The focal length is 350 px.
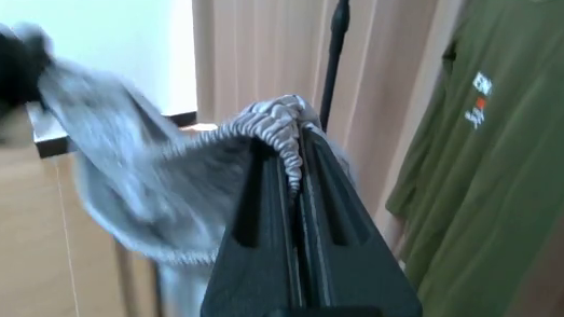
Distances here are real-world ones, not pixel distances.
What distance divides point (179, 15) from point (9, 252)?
3.827ft

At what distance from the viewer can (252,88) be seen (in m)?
1.277

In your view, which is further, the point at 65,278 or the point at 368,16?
the point at 65,278

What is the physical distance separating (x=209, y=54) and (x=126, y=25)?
1.352 ft

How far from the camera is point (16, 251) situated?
1.144 metres

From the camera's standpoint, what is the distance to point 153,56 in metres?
1.615

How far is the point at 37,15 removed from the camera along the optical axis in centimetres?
130.4

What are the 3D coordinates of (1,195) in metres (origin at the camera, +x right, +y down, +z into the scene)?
(-1.153, 0.154, 1.365)

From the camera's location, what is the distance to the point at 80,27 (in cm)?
140.0

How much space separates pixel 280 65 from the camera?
108.1 centimetres

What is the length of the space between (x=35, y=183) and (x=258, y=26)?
1.162 m

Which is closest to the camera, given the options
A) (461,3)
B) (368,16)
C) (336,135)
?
(461,3)

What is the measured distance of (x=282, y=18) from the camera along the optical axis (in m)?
1.010

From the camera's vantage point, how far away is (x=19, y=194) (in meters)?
1.375

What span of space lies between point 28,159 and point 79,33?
65.3 centimetres

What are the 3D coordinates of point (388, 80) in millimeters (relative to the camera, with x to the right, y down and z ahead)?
(240, -177, 801)

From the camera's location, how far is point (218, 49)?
137.5cm

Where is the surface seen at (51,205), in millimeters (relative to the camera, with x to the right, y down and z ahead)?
(-916, 187, 1334)

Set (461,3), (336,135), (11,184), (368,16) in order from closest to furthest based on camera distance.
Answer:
(461,3), (368,16), (336,135), (11,184)

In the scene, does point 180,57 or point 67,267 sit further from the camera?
point 180,57

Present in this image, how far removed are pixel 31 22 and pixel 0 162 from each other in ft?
2.270

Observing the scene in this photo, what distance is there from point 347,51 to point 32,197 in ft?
4.424

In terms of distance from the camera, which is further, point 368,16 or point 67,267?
point 67,267
